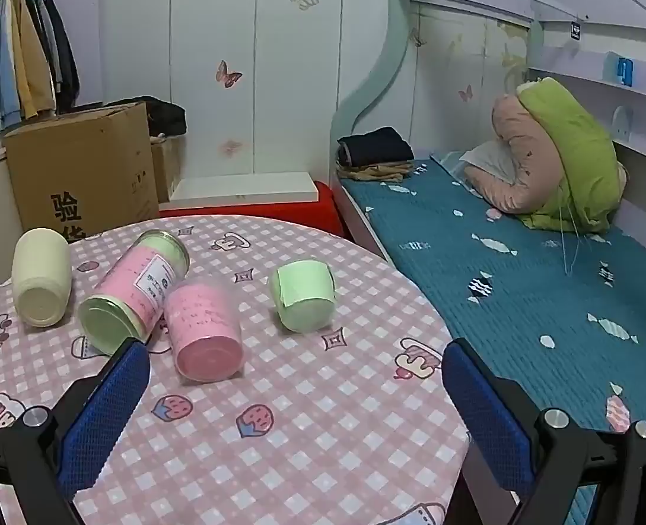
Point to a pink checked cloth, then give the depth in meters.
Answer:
[293,446], 0.236 meters

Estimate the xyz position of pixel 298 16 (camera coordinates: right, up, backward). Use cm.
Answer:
(-9.0, 110.8, -139.0)

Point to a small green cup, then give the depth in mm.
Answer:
[302,296], 314 mm

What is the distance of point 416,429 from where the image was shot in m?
0.250

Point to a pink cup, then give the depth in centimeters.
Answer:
(204, 331), 26.0 centimeters

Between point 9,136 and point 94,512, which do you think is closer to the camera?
point 94,512

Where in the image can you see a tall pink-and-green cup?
(132, 289)

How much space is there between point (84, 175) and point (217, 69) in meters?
0.853

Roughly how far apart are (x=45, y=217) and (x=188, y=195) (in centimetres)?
64.3

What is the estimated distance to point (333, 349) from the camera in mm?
325

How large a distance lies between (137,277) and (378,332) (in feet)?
0.754

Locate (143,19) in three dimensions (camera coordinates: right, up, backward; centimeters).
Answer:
(-79.4, 109.2, -124.0)

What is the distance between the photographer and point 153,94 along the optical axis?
4.721 feet

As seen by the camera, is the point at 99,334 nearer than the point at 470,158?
Yes

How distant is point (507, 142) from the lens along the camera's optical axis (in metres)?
1.352

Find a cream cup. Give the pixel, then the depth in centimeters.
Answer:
(39, 278), 28.5 centimeters

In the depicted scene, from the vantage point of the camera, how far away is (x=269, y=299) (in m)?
0.385

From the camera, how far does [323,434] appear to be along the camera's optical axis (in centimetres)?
24.7

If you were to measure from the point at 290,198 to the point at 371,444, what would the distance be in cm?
134.4

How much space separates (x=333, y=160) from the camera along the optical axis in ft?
5.621

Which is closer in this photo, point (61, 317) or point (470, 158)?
point (61, 317)

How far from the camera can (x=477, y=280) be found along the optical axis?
3.080 ft

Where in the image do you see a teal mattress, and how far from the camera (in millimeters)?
(559,303), 835 millimeters
